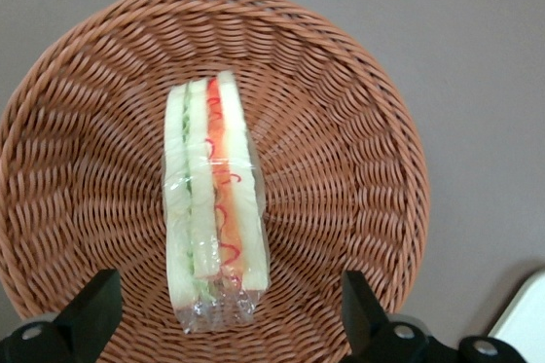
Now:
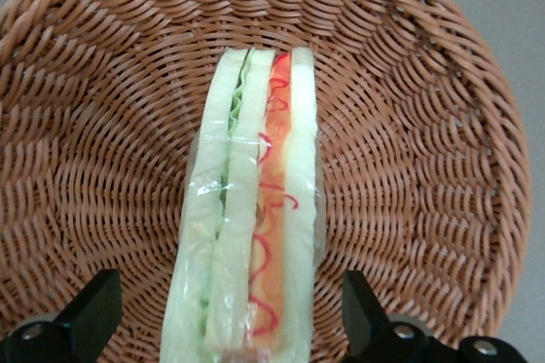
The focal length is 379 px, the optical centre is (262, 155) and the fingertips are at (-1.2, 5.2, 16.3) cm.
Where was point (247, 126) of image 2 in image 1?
[196, 136]
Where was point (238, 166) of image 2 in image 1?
[195, 164]
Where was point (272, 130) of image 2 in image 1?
[212, 134]
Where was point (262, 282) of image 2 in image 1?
[225, 232]
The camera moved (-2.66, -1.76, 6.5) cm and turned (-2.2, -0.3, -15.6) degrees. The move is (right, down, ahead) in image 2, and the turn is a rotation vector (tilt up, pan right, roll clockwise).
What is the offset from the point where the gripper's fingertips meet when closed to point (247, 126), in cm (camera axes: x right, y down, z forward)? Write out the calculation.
Match in image 1: (196, 136)
Lens distortion: small
With the camera's turn undone = (196, 136) rotated by (2.2, 0.3, 15.6) degrees = (207, 105)
Disparity in x = 207 - 247 = -40 px
Pixels from centre = 207 - 262 = -55 px
Depth = (focal length * move right - pixels from centre * move ahead) / disparity = (379 * (-2.66) - (-55) * 6.5) / (-40) = (-1008.14 - (-357.5)) / (-40) = -650.64 / (-40) = 16.3 cm
Right of the camera = (x - centre x) * depth / focal length = (247 - 262) * 16.3 / 379 = -0.6 cm
Down from the camera = (y - centre y) * depth / focal length = (126 - 155) * 16.3 / 379 = -1.2 cm
From the fingertips = (right, down, depth) - fingertips = (-0.6, -1.2, 16.3) - (-1.2, 5.2, 16.3) = (0.6, -6.4, 0.0) cm
Between the fingers? no
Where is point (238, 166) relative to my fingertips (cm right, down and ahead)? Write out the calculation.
Match in image 1: (195, 164)
Lens distortion: small
With the camera's turn undone = (195, 164) rotated by (2.2, 0.3, 15.6) degrees = (199, 132)
Disparity in x = 199 - 238 = -39 px
Pixels from centre = 199 - 262 = -63 px
Depth = (focal length * move right - pixels from centre * move ahead) / disparity = (379 * (-2.66) - (-63) * 6.5) / (-39) = (-1008.14 - (-409.5)) / (-39) = -598.64 / (-39) = 15.3 cm
Right of the camera = (x - centre x) * depth / focal length = (238 - 262) * 15.3 / 379 = -1.0 cm
Down from the camera = (y - centre y) * depth / focal length = (166 - 155) * 15.3 / 379 = 0.4 cm
From the fingertips = (right, down, depth) - fingertips = (-1.0, 0.4, 15.3) - (-1.2, 5.2, 16.3) = (0.2, -4.8, -1.0) cm
Between the fingers? no
